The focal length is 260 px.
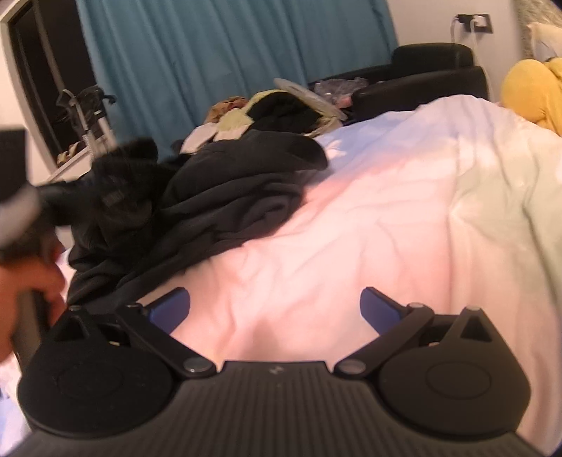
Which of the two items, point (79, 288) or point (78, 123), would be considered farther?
point (78, 123)

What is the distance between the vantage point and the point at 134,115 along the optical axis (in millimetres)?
1186

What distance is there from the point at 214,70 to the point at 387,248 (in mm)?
1358

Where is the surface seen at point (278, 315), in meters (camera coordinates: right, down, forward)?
(0.001, 0.078, 0.224)

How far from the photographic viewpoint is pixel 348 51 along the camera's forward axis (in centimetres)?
126.9

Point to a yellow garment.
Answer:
[530, 91]

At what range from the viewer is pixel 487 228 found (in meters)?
0.199

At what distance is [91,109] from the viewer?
2.880 ft

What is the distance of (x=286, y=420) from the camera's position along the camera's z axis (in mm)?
43

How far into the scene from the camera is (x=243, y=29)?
3.601 feet

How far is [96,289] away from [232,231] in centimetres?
21.2

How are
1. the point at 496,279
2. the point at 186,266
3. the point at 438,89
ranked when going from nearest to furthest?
1. the point at 496,279
2. the point at 186,266
3. the point at 438,89

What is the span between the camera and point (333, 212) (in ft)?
0.968

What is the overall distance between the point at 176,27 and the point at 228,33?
285 mm

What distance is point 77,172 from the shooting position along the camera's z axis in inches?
51.79

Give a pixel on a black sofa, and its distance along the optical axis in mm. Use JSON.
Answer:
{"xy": [432, 73], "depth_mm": 721}

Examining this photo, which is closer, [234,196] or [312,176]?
[234,196]

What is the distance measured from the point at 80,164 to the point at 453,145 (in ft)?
5.996

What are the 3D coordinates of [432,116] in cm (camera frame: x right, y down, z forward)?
(28.4, -20.1, 38.6)

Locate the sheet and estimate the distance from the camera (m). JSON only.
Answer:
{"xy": [369, 225], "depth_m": 0.261}
